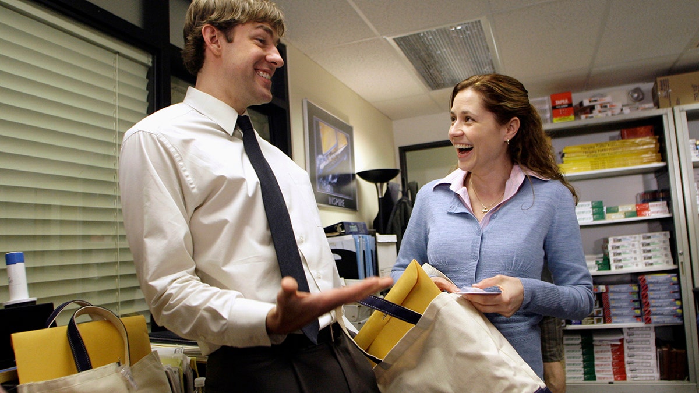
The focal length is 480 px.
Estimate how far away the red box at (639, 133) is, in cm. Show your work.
Opposite edges: (620, 134), (654, 130)
Real size ≈ 29.9 cm
Apparent size = √((654 - 620)² + (134 - 130)²) = 34 px
Depth = focal length × real size / apparent size = 480 × 29.9 / 34 = 422.1 cm
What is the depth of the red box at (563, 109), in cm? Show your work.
Opposite edges: (562, 92), (562, 122)
Real size ≈ 27.1 cm
Apparent size = 122 - 92 = 30 px
Depth = focal length × real size / apparent size = 480 × 27.1 / 30 = 433.6 cm
